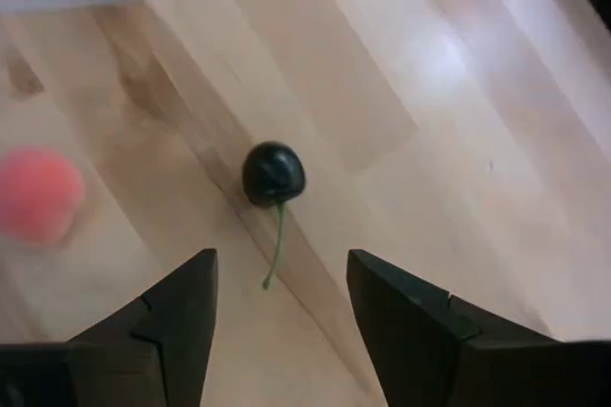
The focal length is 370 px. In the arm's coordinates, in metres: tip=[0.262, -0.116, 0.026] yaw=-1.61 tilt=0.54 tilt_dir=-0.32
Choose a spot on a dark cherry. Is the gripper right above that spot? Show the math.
Dark cherry: at (273, 171)
Where the gripper would land: (265, 263)
Error right in the image ≈ 0.000 m
Error up in the image ≈ 0.036 m
Image right, in the arm's axes = (cos(yaw), sin(yaw)) = (cos(-1.61), sin(-1.61)) = (-0.039, -0.999)
Image up, in the arm's axes = (-sin(yaw), cos(yaw)) = (0.999, -0.039)
Move = error right × image right + error up × image up = 0.000 × (-0.039, -0.999) + 0.036 × (0.999, -0.039) = (0.036, -0.001) m
Target = tip + move = (0.262, -0.116) + (0.036, -0.001) = (0.298, -0.117) m
Distance to move = √(0.036² + (-0.001)²) = 0.036 m
Lined up (within 0.02 m)? 0.036 ≥ 0.02, so no
